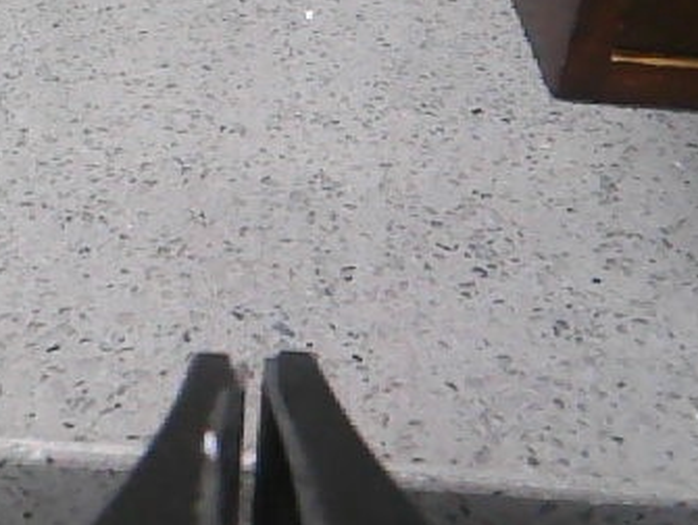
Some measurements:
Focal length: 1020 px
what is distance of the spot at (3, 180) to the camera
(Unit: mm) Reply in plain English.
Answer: The spot at (3, 180) appears at a camera distance of 219 mm.
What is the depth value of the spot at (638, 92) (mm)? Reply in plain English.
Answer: In camera coordinates, the spot at (638, 92) has a depth of 268 mm.
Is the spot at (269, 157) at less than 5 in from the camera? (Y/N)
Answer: N
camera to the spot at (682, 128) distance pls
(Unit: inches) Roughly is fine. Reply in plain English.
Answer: Looking through the camera, the spot at (682, 128) is about 11 in away.
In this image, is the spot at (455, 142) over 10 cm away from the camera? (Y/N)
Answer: Y
